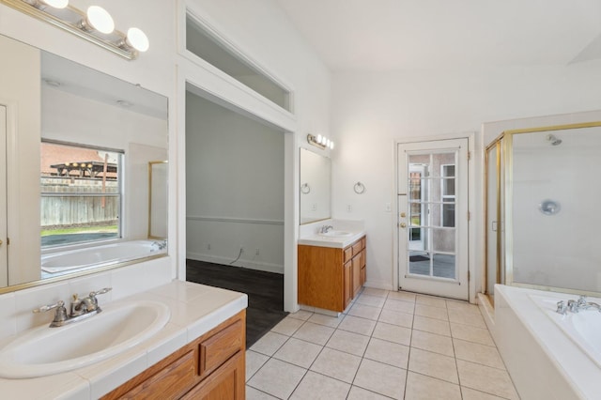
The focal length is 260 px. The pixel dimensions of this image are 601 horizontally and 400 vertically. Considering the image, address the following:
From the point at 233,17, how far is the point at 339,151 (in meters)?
2.26

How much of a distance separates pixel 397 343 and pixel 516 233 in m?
1.73

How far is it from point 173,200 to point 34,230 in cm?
61

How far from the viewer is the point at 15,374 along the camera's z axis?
691mm

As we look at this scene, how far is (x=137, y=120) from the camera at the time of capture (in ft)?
4.58

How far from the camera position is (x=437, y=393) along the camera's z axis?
174cm

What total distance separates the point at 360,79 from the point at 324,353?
3437 mm

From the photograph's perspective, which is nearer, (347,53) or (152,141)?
(152,141)

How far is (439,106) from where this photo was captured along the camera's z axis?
335 centimetres

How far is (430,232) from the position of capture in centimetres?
341

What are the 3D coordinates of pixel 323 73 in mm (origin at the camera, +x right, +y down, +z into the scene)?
(321, -1763, 3664)

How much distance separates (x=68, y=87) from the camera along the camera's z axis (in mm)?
1125

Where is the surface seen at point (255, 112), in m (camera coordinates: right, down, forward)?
(-0.39, -0.76, 2.27)

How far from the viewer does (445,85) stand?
3314mm

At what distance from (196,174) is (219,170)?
55 cm

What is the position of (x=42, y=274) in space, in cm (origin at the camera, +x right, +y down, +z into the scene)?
(-101, 29, 103)

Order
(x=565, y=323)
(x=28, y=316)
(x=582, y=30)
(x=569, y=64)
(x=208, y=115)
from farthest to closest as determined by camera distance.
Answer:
(x=208, y=115), (x=569, y=64), (x=582, y=30), (x=565, y=323), (x=28, y=316)

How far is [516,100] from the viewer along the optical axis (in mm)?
3000

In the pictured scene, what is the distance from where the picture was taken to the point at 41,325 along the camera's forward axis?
0.99 meters

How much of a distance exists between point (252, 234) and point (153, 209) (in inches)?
120

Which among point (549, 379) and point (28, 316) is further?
point (549, 379)

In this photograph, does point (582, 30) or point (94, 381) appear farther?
point (582, 30)

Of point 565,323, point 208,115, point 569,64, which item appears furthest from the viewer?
point 208,115
